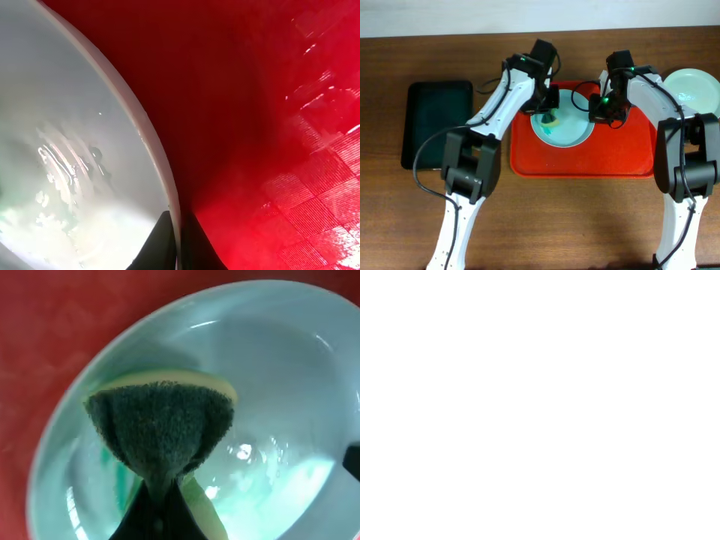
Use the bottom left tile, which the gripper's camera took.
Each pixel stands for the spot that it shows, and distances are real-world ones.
The point at x=47, y=432 to the point at x=276, y=317, how far?
around 11.6 centimeters

So how far is the point at x=161, y=505 from the green-and-yellow sponge located at x=161, y=423?
around 2.7 centimeters

From the camera, how far is the green-and-yellow sponge located at x=161, y=423?
around 8.7 centimeters

Measured from the camera, is the point at x=356, y=362 farther than the point at x=37, y=314? Yes or no?
yes

Is it the point at x=335, y=408 or the point at x=276, y=317 that's farther from the camera?
the point at x=335, y=408

From the camera's point of view, is the point at x=53, y=481 or the point at x=161, y=505 farther away?
the point at x=53, y=481

Estimate the distance between the camera and the point at x=47, y=432.
around 10.1 centimeters

